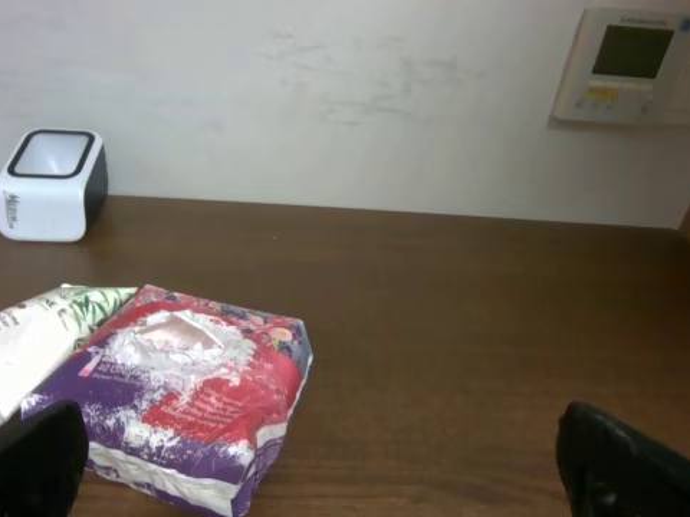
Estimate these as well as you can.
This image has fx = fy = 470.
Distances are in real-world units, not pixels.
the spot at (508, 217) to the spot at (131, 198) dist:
513 mm.
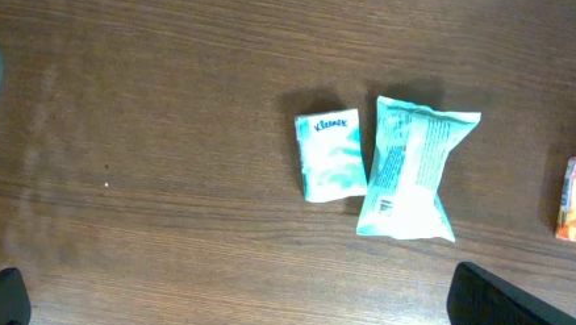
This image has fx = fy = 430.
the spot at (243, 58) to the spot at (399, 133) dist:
151 mm.
